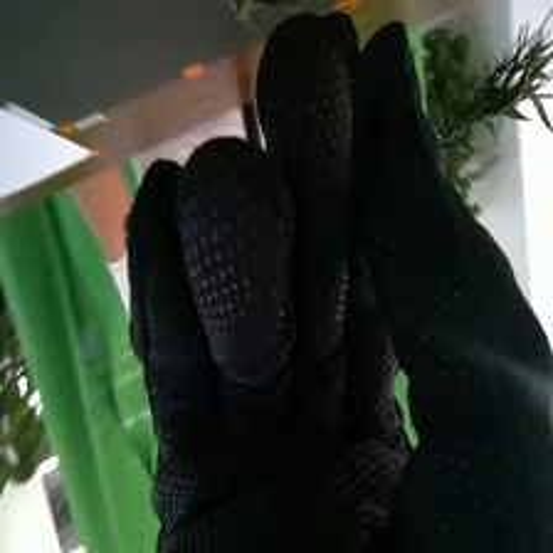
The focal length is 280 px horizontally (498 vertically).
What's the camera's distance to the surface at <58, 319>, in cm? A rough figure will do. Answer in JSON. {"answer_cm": 118}
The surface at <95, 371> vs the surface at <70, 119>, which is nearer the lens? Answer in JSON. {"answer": "surface at <70, 119>"}
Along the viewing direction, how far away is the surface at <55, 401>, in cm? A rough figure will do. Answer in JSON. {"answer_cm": 117}
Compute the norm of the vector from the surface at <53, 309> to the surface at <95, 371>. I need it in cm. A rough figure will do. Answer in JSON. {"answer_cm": 22}
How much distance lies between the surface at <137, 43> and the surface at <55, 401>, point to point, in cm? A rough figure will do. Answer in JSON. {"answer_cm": 135}
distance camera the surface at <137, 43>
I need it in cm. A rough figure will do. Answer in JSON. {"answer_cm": 19}
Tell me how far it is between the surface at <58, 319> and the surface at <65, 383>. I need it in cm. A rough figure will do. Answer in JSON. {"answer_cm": 16}
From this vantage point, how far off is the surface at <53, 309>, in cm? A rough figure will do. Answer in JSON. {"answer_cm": 116}
